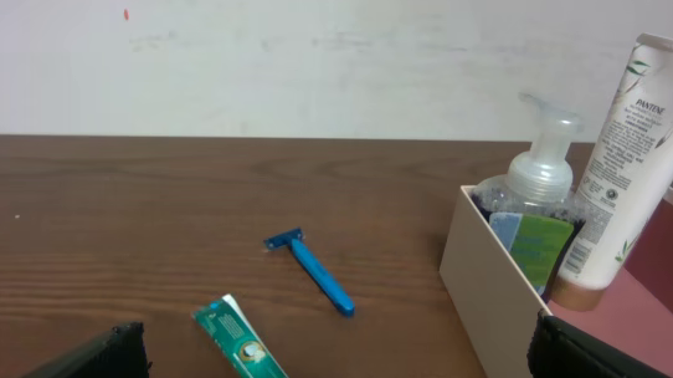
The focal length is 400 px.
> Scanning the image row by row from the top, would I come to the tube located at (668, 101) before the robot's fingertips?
Yes.
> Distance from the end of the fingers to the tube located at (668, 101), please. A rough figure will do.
28 centimetres.
